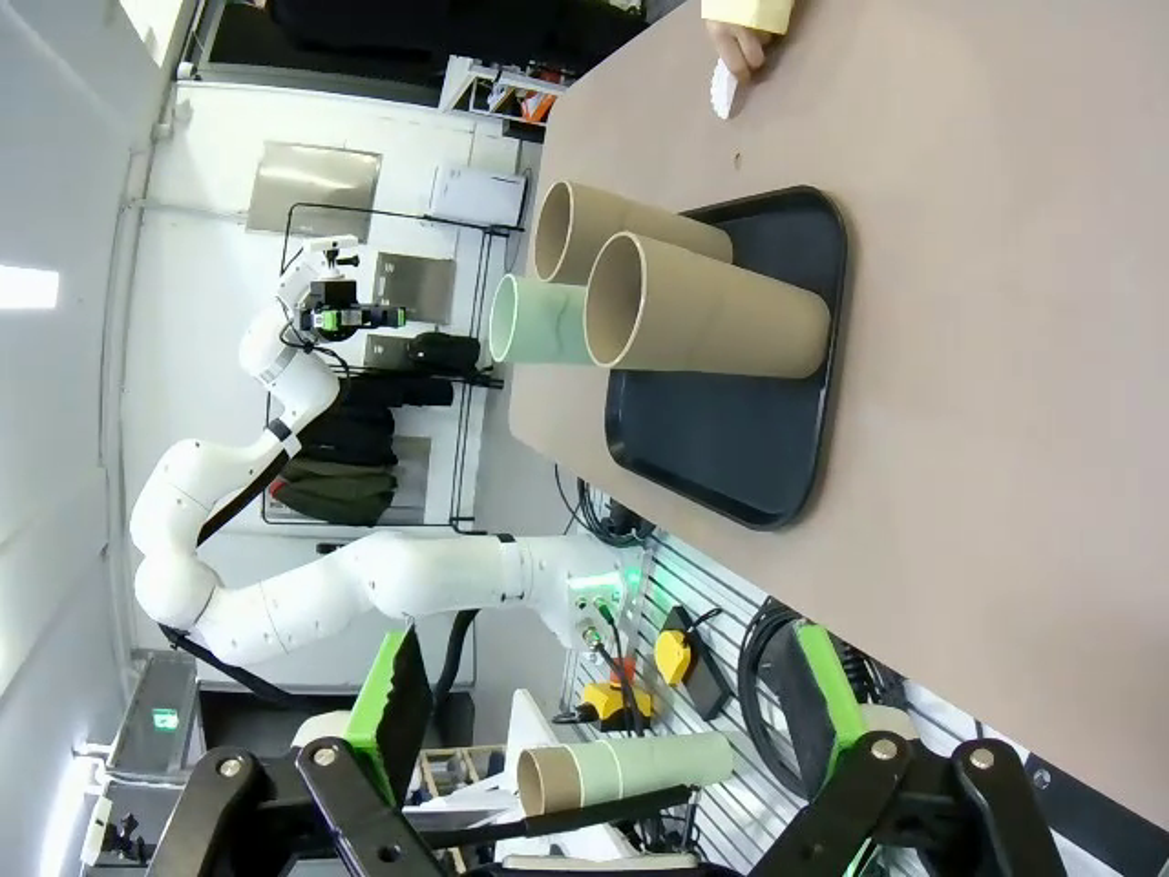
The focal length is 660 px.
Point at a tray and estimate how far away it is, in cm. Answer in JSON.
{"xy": [733, 443], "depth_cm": 54.4}
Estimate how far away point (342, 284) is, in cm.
84.3
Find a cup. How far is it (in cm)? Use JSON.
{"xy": [578, 218], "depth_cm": 47.7}
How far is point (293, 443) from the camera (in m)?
0.969
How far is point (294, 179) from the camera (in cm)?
365.7
